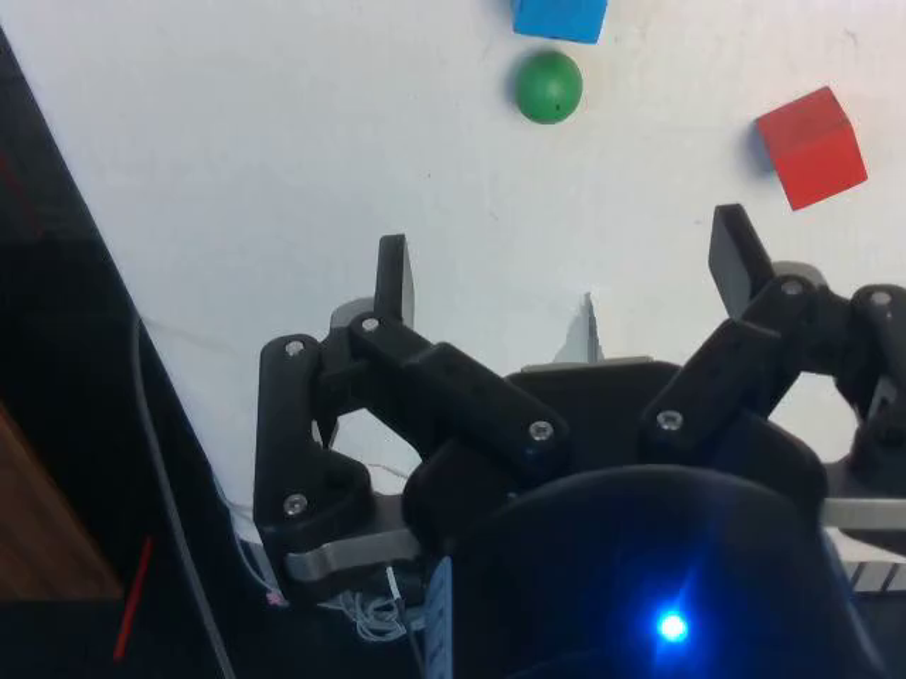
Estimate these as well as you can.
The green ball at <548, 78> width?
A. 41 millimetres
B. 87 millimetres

A

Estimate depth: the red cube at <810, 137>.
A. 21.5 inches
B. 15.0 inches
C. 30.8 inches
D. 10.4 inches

A

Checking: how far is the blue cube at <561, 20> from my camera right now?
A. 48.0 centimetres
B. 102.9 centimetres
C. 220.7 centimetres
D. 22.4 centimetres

A

